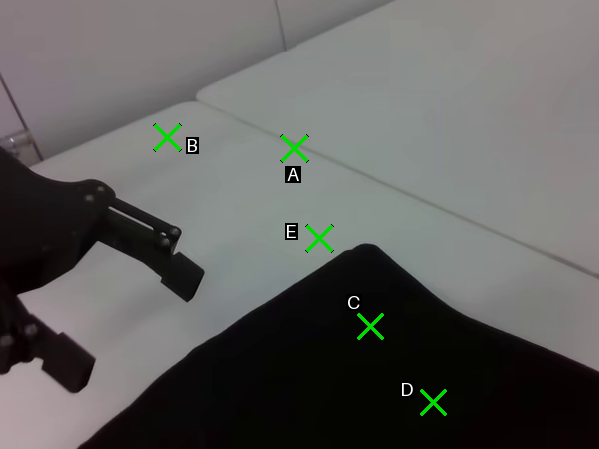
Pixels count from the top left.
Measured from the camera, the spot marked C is 0.39 m away.
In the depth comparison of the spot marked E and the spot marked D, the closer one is the spot marked D.
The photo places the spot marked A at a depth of 0.63 m.
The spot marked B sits 0.71 m from the camera.
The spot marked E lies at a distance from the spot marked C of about 0.11 m.
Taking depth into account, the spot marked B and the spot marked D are 0.49 m apart.
